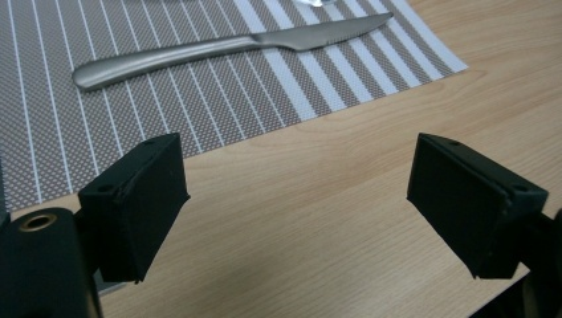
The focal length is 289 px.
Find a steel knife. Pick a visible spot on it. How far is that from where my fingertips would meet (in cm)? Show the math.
Where the fingertips would meet: at (293, 146), depth ~ 10.8 cm
Steel knife: at (225, 45), depth ~ 18.9 cm
Ahead = object depth - fingertip depth = 18.9 - 10.8 = 8.1 cm
Right of the fingertips ~ -4.1 cm
Down from the fingertips ~ -7.0 cm
Straight-line distance = sqrt(ahead**2 + right**2 + down**2) = sqrt(8.1**2 + (-4.1)**2 + (-7.0)**2) = 11.5 cm
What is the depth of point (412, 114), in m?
0.199
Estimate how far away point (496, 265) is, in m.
0.071
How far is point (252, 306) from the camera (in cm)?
13.2
